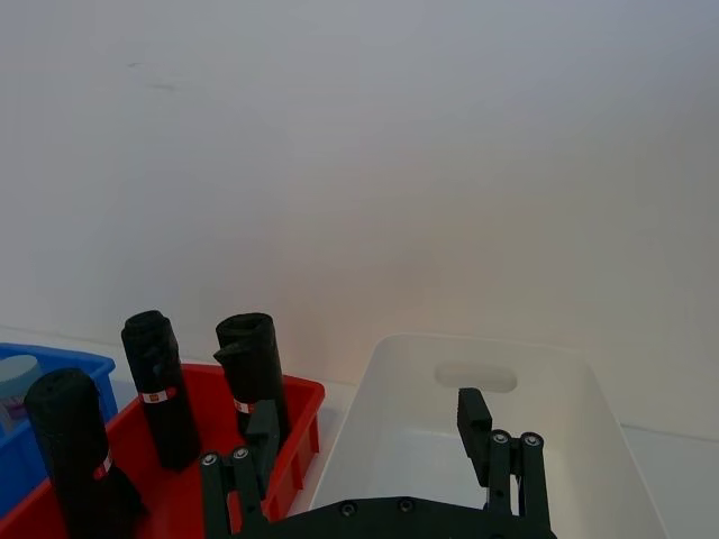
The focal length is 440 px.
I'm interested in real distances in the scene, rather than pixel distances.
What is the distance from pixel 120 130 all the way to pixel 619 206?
1.710ft

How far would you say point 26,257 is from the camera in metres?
0.622

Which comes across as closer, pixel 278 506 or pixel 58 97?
pixel 278 506

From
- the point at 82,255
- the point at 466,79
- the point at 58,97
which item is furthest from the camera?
the point at 82,255

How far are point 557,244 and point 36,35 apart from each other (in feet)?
1.934

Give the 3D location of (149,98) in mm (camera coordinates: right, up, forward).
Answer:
(-223, 185, 472)

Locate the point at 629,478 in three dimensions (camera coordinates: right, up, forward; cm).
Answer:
(17.5, -13.5, 28.2)

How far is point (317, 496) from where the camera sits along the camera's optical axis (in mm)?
264

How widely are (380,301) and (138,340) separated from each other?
243 millimetres

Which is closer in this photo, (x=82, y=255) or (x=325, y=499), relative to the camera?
(x=325, y=499)

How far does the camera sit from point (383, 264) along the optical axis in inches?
18.61

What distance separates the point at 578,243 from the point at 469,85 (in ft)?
0.572

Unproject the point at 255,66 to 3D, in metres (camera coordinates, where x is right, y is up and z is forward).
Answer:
(-0.099, 0.198, 0.428)

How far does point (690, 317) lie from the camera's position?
0.404 meters

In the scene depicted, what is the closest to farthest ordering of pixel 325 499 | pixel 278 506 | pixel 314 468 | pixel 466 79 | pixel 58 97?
pixel 325 499 → pixel 278 506 → pixel 466 79 → pixel 314 468 → pixel 58 97

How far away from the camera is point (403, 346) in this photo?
437mm

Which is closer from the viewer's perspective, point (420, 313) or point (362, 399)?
point (362, 399)

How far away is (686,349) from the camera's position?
416mm

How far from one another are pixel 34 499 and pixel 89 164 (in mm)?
369

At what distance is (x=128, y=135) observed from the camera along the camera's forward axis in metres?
0.498

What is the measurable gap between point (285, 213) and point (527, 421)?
325 mm

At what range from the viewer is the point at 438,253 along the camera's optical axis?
1.478 ft

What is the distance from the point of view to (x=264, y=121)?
44.7 centimetres
